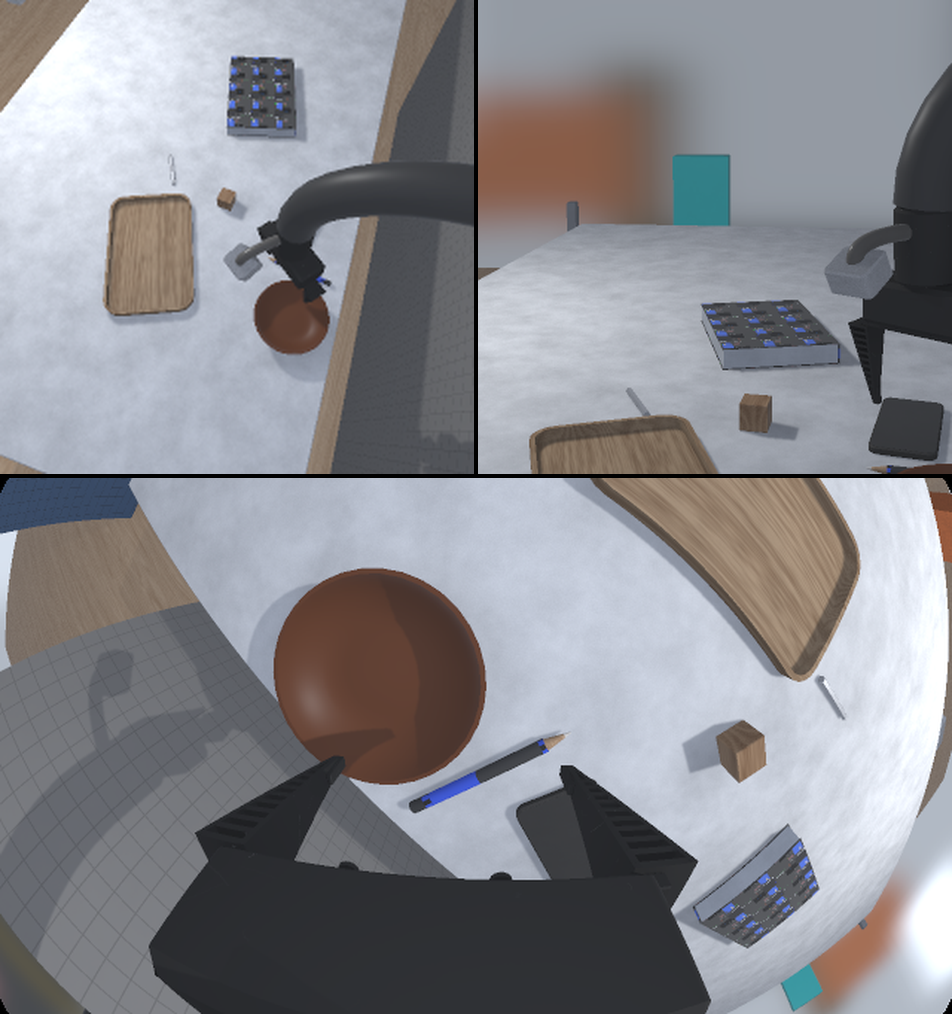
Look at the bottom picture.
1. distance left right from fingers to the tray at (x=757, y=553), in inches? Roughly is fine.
8 in right
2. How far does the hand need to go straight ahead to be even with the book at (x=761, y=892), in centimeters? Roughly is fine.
5 cm
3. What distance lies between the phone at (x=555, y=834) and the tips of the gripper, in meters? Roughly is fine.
0.15 m
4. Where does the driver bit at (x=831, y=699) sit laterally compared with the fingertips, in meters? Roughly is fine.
0.36 m right
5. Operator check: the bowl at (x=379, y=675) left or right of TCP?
left
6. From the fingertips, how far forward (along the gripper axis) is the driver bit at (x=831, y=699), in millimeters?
64 mm
